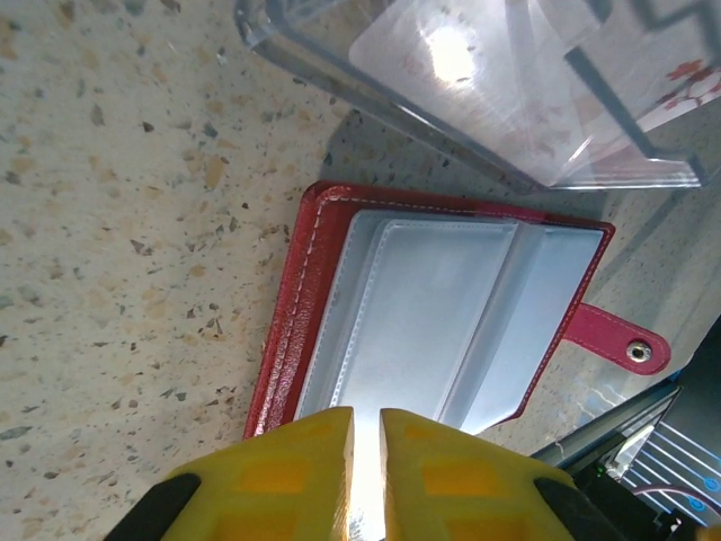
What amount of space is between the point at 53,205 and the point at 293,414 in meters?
0.071

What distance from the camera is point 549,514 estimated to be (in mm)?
54

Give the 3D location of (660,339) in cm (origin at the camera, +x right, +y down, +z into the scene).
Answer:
(13.5, 3.1, 19.5)

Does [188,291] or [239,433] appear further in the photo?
[239,433]

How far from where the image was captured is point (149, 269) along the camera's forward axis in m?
0.080

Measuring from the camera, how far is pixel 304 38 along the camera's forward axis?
0.255ft

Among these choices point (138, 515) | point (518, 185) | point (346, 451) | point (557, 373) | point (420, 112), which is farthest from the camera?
point (557, 373)

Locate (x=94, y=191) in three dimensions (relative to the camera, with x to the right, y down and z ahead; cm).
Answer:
(-4.2, -1.2, 6.9)

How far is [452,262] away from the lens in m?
0.120

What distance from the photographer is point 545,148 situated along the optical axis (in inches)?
4.53

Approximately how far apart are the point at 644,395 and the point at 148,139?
62.5cm

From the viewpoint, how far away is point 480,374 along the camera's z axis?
161 mm

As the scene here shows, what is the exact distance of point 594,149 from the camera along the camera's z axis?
10.1cm

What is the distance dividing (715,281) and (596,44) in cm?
45.0

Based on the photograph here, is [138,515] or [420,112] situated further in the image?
[420,112]

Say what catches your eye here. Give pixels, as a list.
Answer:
- clear tray (473, 90)

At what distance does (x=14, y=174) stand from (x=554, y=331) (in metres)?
0.194

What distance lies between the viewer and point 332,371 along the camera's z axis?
4.35 inches
